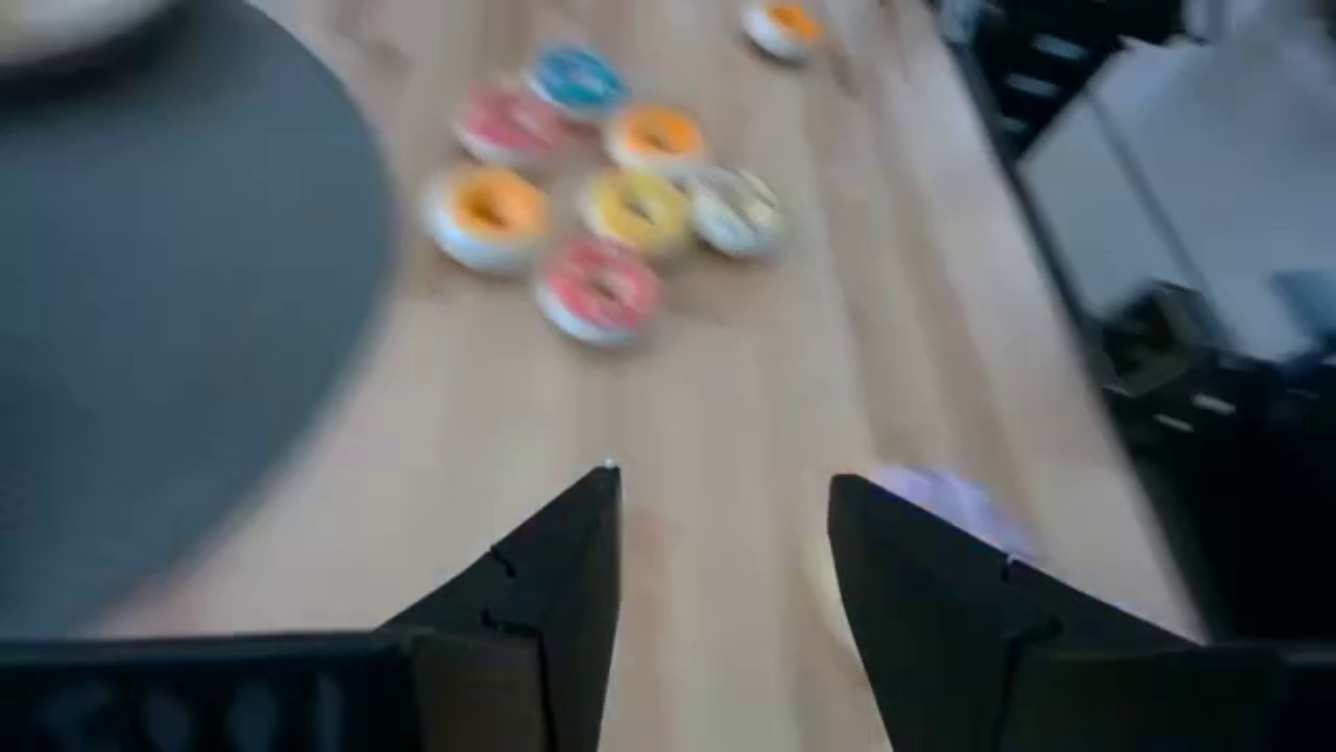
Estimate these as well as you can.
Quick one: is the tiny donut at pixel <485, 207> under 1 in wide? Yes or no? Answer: no
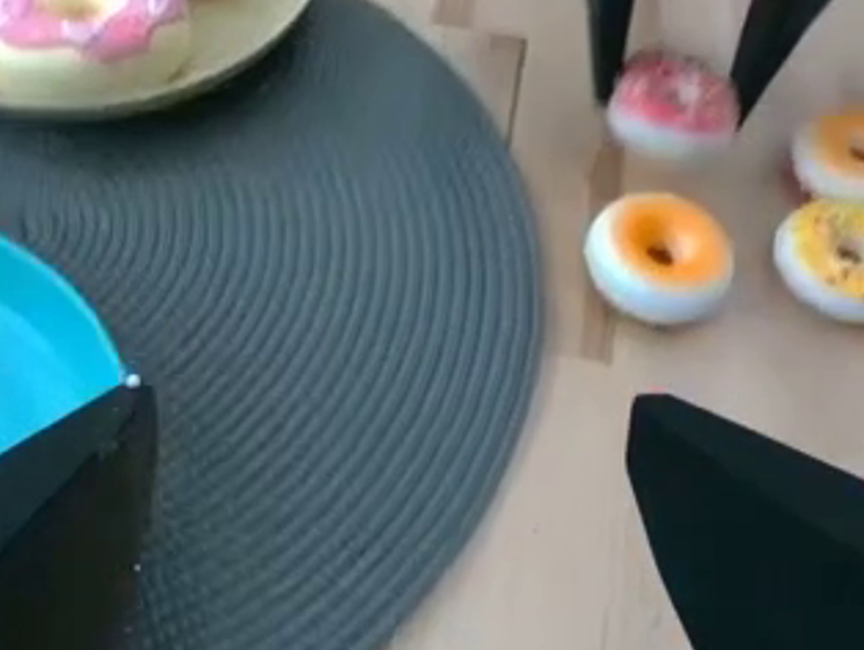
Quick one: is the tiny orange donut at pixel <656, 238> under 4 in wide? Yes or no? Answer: yes
